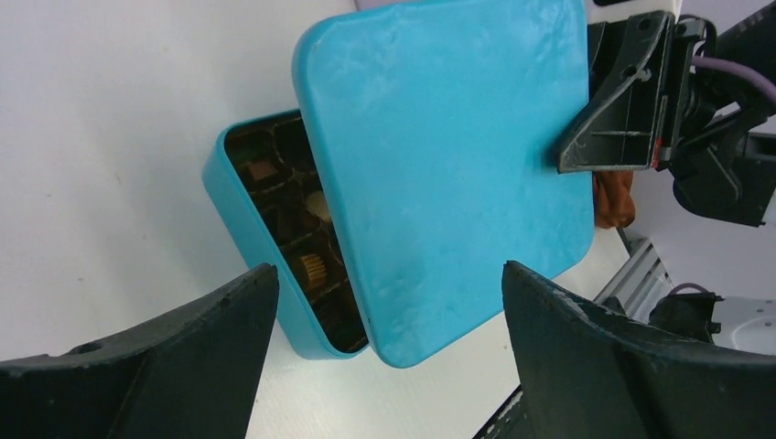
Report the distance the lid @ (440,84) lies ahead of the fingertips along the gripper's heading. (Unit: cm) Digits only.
9.2

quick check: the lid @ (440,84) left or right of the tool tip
right

